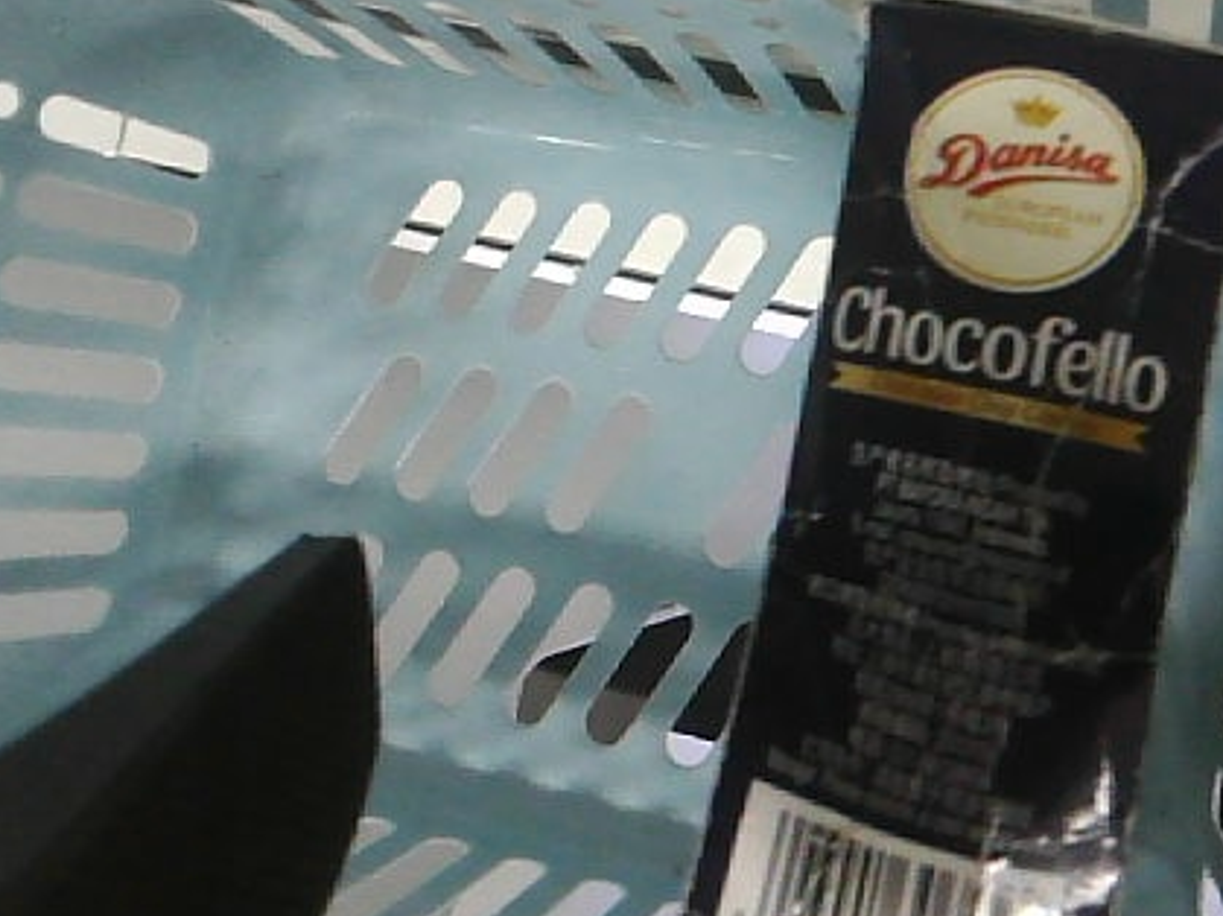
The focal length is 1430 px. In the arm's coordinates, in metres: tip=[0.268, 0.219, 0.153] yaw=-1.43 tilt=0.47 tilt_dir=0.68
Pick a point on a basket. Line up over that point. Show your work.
Basket: pixel (366, 94)
Spot straight below the gripper: (854, 600)
Gap right in the picture ≈ -0.150 m
Gap up in the picture ≈ 0.077 m
Picture right, in the arm's axes = (cos(yaw), sin(yaw)) = (cos(-1.43), sin(-1.43)) = (0.140, -0.990)
Picture up, in the arm's axes = (-sin(yaw), cos(yaw)) = (0.990, 0.140)
Move = gap right × picture right + gap up × picture up = -0.150 × (0.140, -0.990) + 0.077 × (0.990, 0.140) = (0.055, 0.159) m
New position = tip + move = (0.268, 0.219) + (0.055, 0.159) = (0.323, 0.378) m
Distance to move = √(0.055² + 0.159²) = 0.168 m
Lined up before the move (within 0.02 m)? 0.168 ≥ 0.02, so no
